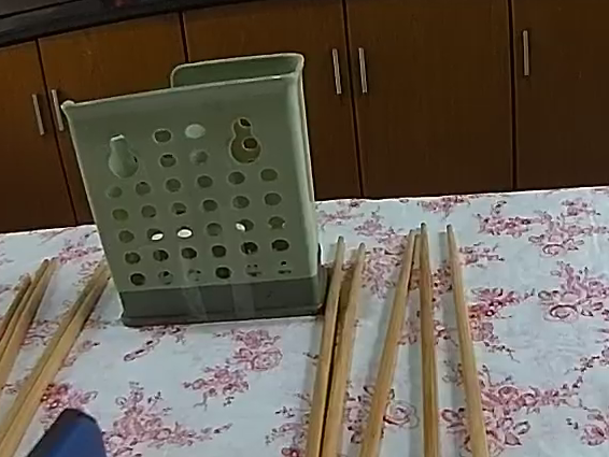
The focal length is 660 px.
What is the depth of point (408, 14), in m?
1.41
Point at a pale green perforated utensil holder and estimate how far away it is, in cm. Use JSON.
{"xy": [201, 190], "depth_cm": 34.4}
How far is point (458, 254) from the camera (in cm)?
43.5
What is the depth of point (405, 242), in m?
0.46
